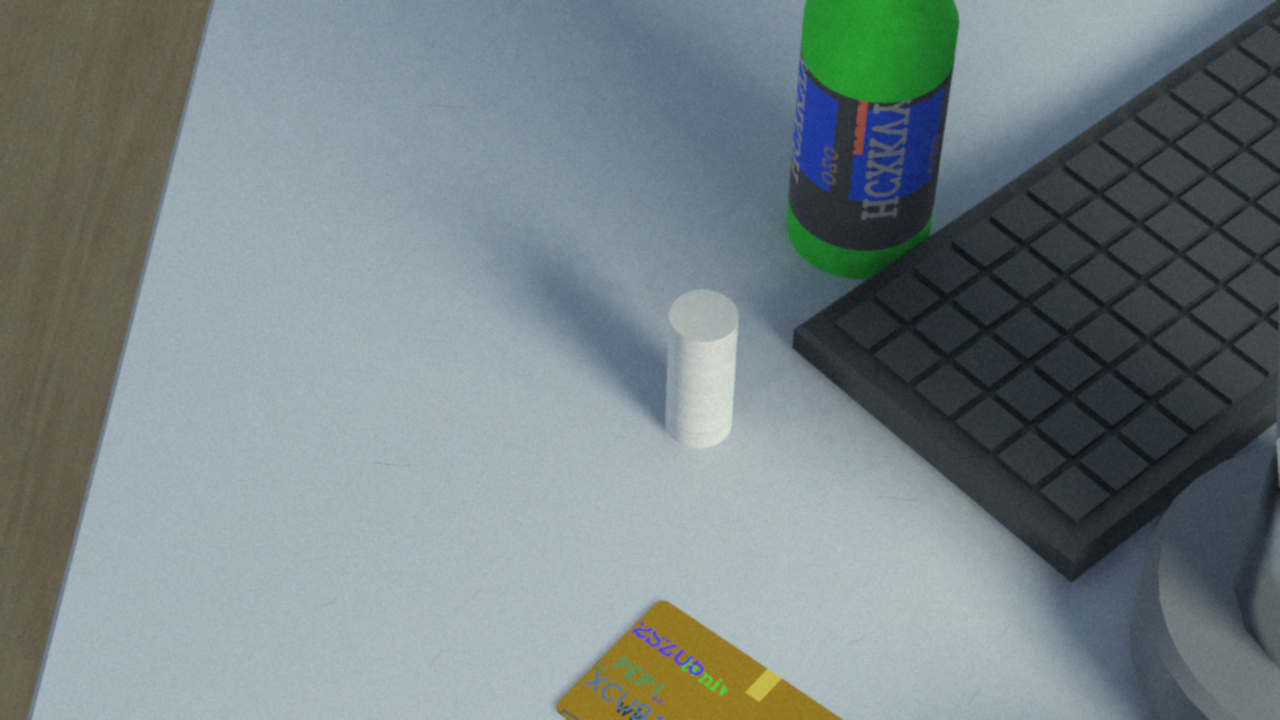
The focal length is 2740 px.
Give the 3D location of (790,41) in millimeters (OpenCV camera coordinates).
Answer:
(57, -121, 1039)

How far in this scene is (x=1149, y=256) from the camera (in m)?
0.948

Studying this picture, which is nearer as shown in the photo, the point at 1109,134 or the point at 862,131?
the point at 862,131

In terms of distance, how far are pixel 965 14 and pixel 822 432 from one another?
21.5 centimetres

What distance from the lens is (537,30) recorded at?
40.98 inches

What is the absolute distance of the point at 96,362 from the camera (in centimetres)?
191.1

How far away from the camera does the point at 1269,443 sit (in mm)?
917

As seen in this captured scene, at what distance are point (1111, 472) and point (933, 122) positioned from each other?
0.131 m

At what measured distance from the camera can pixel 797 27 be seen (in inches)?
41.11

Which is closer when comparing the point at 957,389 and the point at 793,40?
the point at 957,389

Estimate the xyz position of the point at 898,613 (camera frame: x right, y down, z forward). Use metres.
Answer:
(0.082, 0.081, 0.870)

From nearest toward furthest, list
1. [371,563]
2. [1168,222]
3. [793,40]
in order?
[371,563] < [1168,222] < [793,40]

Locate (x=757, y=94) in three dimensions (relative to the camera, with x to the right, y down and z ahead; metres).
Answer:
(0.044, -0.099, 1.020)

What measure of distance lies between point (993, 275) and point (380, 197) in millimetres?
221

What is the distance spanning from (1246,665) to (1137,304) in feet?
0.526

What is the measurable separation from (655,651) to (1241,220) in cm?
26.9

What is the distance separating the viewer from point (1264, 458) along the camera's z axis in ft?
2.849

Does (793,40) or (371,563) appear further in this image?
(793,40)

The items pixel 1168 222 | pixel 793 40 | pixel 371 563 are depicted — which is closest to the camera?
pixel 371 563

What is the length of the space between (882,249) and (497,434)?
0.494 ft

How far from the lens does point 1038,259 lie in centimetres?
95.0

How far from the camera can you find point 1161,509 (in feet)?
2.931

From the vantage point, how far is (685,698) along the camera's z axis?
0.847m
